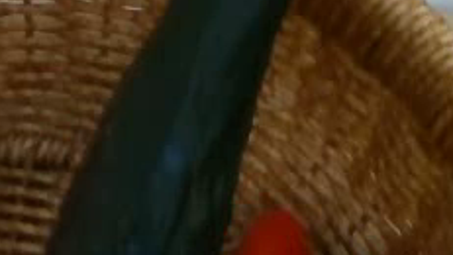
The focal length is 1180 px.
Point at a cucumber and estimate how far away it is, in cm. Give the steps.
Pixel: (146, 210)
Opposite edges: (101, 123), (235, 174)
Size in the image = √((235 − 101)² + (174 − 123)²) = 143 px
Physical size ≈ 2.9 cm
Depth = focal length × physical size ÷ size in the image = 1180 × 2.9 ÷ 143 = 23.9 cm
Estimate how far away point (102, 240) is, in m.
0.230
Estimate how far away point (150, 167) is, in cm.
22.9
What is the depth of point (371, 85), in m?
0.263
